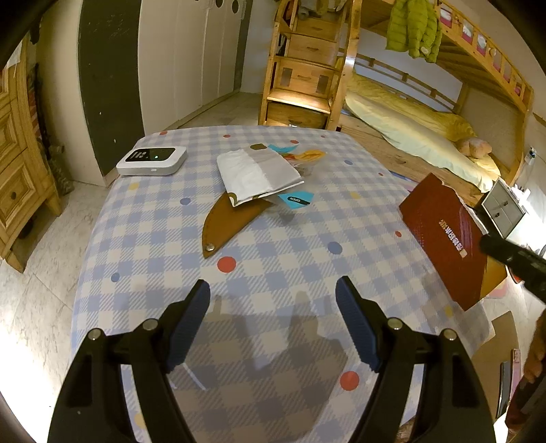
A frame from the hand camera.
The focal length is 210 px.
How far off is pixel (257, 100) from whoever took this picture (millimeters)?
1983 mm
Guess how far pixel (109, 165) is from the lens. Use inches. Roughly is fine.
31 in
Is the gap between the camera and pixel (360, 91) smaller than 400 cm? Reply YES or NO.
YES
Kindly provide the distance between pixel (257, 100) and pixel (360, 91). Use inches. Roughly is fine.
44 in
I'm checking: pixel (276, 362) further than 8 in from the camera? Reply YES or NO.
NO
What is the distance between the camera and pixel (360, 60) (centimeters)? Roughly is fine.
169 cm
